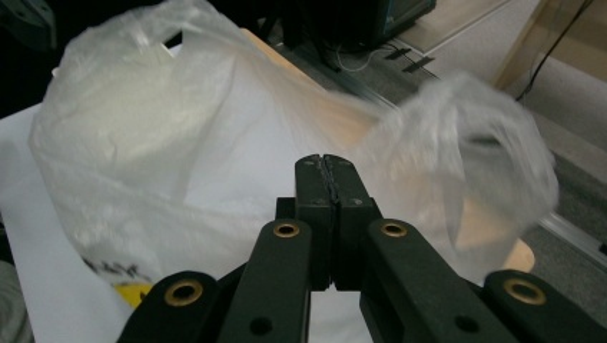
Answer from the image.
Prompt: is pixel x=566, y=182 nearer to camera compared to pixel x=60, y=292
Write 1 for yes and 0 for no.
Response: 0

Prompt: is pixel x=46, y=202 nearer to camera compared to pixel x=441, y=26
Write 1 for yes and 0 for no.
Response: 1

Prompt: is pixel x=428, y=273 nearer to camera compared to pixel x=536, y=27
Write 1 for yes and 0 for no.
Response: 1

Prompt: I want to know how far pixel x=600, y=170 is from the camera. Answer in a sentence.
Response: The depth is 1214 mm.

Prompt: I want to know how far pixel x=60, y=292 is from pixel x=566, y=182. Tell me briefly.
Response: ~1563 mm

